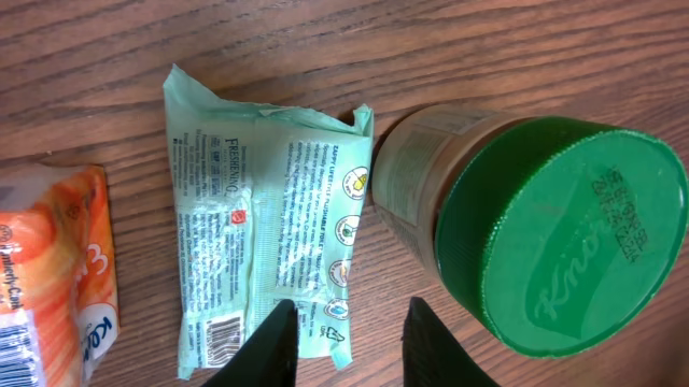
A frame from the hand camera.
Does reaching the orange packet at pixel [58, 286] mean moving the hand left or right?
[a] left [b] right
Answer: [a]
